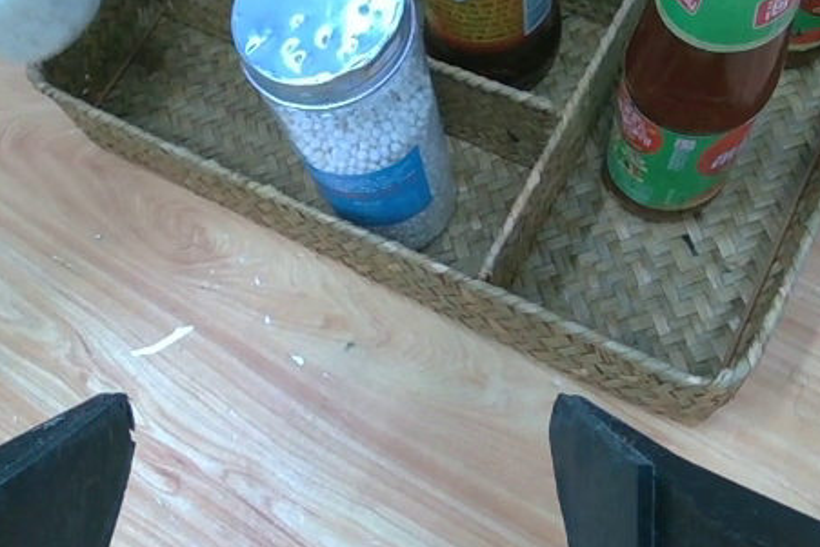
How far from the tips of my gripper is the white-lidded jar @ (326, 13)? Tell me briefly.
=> The straight-line distance between the gripper tips and the white-lidded jar @ (326, 13) is 144 mm.
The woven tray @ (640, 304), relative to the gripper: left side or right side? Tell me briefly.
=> The woven tray @ (640, 304) lies to the gripper's right.
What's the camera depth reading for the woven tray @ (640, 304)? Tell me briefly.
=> Relative to the camera, the woven tray @ (640, 304) sits at a depth of 347 mm.
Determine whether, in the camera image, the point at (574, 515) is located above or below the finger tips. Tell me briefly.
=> The point at (574, 515) appears below the finger tips in the camera image.
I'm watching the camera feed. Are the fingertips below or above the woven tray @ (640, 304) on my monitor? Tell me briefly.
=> In the picture, the fingertips are below the woven tray @ (640, 304).
